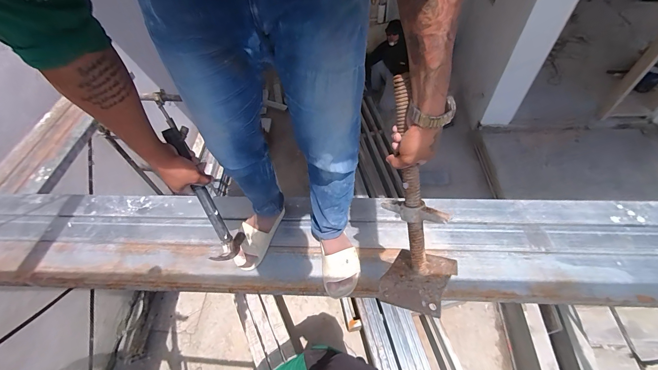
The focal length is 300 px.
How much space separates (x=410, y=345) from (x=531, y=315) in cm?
90.0

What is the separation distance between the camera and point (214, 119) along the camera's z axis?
57.4 centimetres

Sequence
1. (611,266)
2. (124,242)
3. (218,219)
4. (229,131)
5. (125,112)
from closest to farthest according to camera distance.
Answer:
1. (125,112)
2. (229,131)
3. (218,219)
4. (611,266)
5. (124,242)

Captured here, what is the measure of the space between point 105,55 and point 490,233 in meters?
1.119

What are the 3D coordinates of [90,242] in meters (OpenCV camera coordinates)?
(-0.853, 0.207, 1.075)

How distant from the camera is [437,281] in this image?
0.594 meters

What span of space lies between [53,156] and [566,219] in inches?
84.80

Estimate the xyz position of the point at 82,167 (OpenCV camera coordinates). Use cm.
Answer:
(-157.7, -11.3, 192.4)

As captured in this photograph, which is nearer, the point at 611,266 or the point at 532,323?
the point at 611,266

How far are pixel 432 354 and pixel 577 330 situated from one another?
1.035 m

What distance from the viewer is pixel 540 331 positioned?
7.012ft

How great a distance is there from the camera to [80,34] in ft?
1.226

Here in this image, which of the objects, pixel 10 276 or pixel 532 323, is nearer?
pixel 10 276

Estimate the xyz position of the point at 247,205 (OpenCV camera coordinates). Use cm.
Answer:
(-33.4, 8.4, 124.2)

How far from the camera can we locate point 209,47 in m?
0.500

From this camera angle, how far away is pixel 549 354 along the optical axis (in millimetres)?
2050

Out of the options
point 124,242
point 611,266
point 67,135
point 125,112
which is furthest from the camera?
point 67,135

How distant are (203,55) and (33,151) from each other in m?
1.450

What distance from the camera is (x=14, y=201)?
1.162 m

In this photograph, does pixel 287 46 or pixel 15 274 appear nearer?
pixel 287 46

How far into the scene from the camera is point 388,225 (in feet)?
3.530

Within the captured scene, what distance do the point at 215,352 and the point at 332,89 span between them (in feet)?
8.716

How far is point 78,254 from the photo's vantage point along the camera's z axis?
3.438 feet
